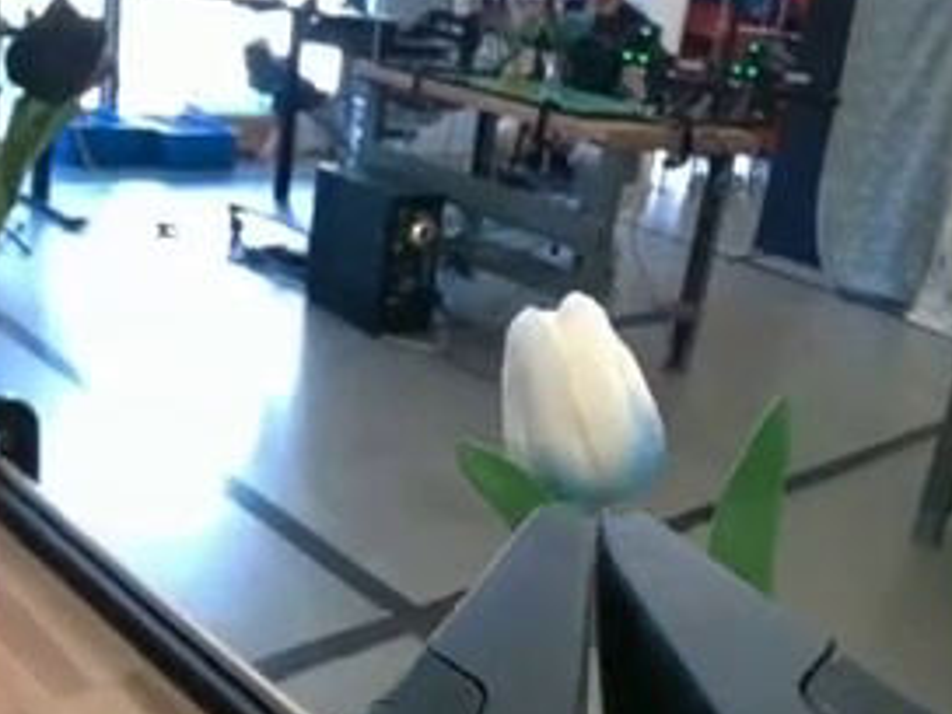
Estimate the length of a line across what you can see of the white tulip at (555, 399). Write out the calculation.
True size: about 3.0 cm
Endpoints: (502, 399), (652, 399)
Size in the image = 652 - 502 = 150 px
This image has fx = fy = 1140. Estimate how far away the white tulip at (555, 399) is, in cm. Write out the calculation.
Distance = focal length * true size / size in the image = 1140 * 3.0 / 150 = 22.8 cm
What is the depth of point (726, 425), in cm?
345.3
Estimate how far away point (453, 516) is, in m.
2.639
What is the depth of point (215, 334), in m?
3.524
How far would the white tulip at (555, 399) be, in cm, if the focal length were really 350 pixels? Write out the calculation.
Distance = focal length * true size / size in the image = 350 * 3.0 / 150 = 7.0 cm
